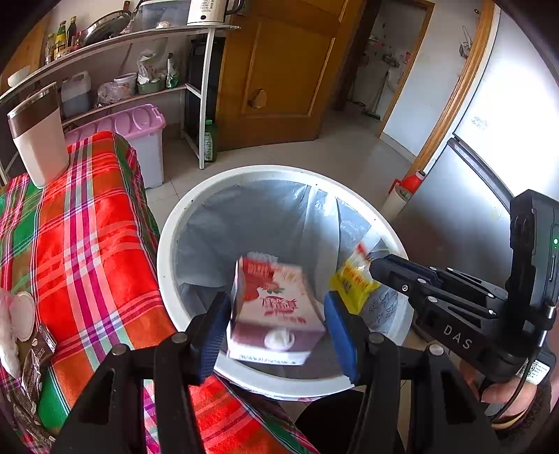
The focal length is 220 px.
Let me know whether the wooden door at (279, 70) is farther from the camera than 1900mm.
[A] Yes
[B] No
[B]
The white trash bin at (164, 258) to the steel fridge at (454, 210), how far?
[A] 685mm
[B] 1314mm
[A]
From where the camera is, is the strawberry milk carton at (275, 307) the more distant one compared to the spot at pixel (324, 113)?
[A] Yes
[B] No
[B]
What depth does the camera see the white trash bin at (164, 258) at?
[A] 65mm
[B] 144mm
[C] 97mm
[B]
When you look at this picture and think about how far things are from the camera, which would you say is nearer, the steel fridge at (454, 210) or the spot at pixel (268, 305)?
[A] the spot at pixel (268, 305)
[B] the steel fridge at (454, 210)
[A]
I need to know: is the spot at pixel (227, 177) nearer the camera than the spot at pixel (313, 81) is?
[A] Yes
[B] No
[A]
